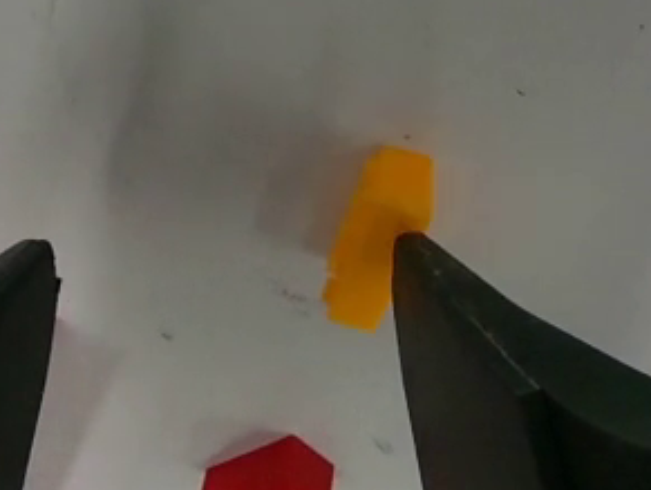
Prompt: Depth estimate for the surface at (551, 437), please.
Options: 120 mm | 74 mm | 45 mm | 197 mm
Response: 74 mm

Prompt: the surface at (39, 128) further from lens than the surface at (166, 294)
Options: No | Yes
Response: No

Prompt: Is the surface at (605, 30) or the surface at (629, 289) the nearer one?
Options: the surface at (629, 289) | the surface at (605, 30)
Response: the surface at (605, 30)

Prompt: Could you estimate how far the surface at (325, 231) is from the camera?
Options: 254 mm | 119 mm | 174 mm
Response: 174 mm

